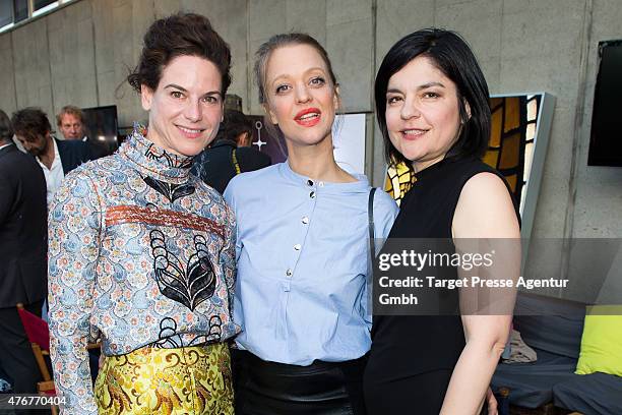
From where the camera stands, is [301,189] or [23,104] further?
[23,104]

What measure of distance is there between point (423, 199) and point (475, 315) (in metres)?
0.30

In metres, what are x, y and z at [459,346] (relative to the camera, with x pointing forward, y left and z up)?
(1.06, -0.33, -0.31)

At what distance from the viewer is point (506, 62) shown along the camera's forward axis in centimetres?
359

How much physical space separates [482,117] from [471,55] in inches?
5.8

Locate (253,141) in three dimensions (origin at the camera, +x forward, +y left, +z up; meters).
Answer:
(4.77, 0.57, 0.65)

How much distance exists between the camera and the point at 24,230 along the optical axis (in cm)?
278

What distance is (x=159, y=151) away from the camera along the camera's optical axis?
1.21 metres

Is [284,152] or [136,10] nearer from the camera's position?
[284,152]

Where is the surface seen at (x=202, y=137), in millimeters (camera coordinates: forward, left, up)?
(1251, 284, 183)

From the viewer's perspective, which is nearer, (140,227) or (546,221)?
(140,227)

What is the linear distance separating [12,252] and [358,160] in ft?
9.69

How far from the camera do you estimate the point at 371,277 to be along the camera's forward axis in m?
1.27

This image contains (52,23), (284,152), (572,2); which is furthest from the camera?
(52,23)

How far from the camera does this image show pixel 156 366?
3.59 ft

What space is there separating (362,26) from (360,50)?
0.21m

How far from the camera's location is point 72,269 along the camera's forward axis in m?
1.06

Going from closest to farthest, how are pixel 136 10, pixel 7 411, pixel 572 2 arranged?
1. pixel 7 411
2. pixel 572 2
3. pixel 136 10

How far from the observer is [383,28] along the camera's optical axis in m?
4.36

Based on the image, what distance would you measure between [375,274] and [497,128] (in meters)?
2.55

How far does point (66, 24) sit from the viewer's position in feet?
29.7

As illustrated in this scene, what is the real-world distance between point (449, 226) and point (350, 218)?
1.08 ft

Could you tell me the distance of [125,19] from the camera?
25.0 ft
